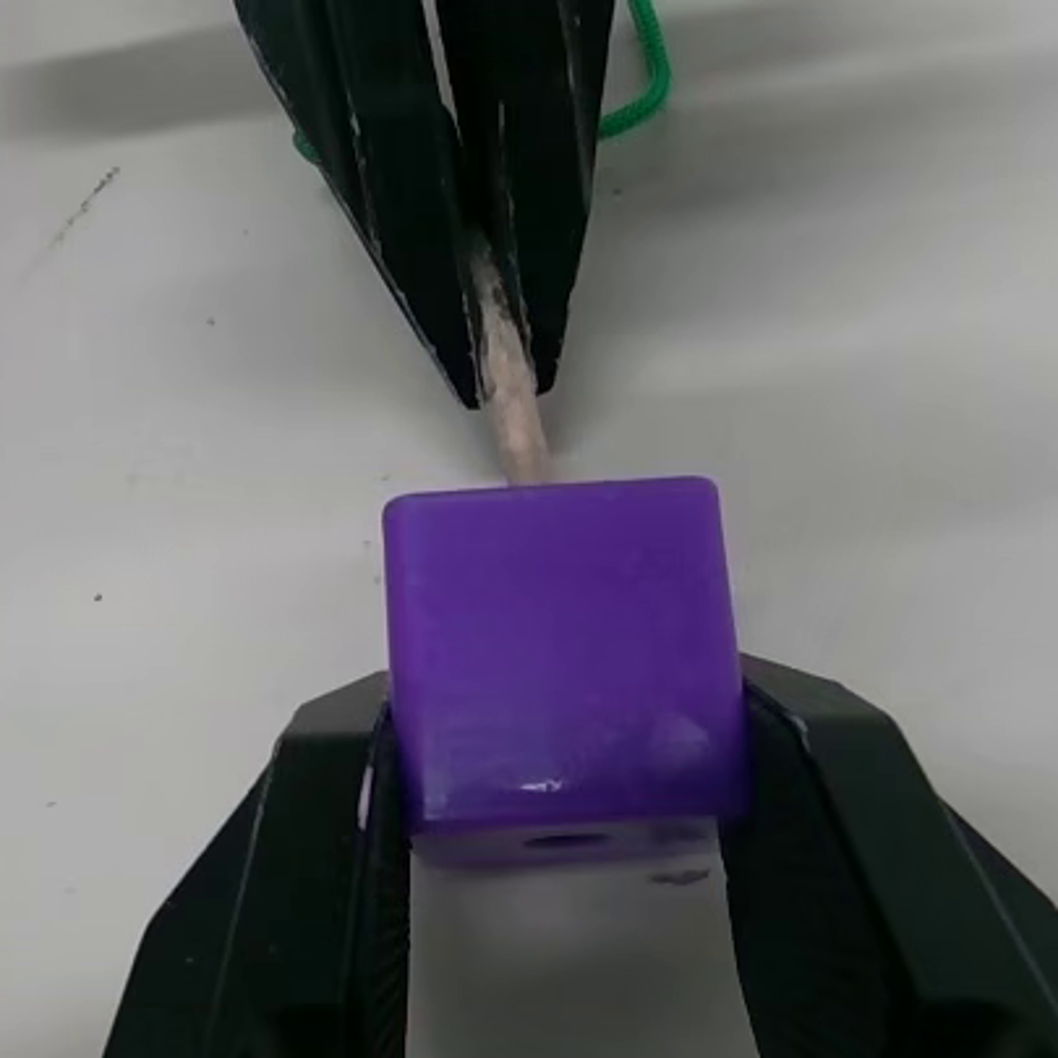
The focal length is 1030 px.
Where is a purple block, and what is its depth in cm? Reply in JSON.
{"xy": [562, 654], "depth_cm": 8.2}
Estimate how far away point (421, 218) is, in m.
0.096
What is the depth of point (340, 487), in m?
0.119
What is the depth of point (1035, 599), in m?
0.109
